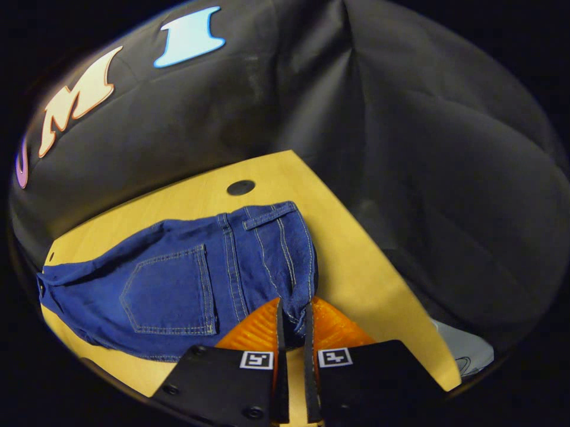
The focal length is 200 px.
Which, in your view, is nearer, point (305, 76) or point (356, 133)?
point (305, 76)

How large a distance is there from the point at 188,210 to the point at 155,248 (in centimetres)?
11.3

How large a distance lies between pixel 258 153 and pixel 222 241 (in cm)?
32.4

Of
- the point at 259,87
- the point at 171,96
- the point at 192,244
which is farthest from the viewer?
the point at 259,87

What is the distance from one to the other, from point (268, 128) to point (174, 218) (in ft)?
1.053

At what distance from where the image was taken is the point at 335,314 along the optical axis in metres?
0.103

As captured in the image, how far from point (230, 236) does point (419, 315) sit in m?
0.230

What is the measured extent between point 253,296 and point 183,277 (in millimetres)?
89

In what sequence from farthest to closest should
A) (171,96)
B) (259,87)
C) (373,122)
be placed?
(373,122) > (259,87) > (171,96)

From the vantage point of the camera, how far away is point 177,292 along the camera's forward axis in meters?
0.165

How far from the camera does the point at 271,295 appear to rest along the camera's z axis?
0.495 ft

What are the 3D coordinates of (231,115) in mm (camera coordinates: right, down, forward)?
(-125, -253, 367)

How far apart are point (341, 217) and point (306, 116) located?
0.354 m

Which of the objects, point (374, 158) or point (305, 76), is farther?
point (374, 158)

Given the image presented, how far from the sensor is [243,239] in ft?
0.696

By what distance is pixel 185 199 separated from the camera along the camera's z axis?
1.146 feet

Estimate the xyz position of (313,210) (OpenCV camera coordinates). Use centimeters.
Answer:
(4.0, -0.5, 26.5)

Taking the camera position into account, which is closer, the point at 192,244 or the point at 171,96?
the point at 192,244

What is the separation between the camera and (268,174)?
373 mm

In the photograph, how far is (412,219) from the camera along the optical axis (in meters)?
0.493

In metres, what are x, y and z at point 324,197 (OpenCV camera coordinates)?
(0.060, -0.028, 0.284)

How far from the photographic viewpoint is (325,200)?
0.277 m

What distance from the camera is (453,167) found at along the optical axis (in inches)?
12.33
